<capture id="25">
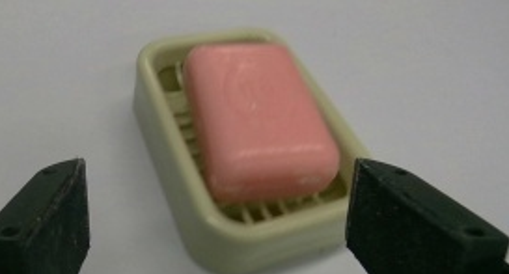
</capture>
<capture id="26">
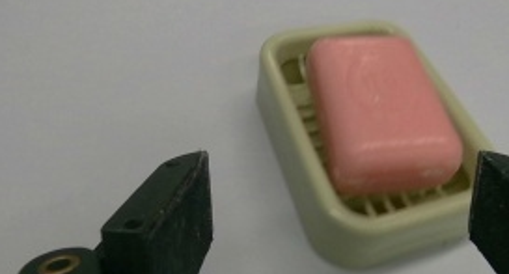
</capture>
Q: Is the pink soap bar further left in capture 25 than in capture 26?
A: Yes.
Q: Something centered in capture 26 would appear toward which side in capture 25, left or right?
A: Left.
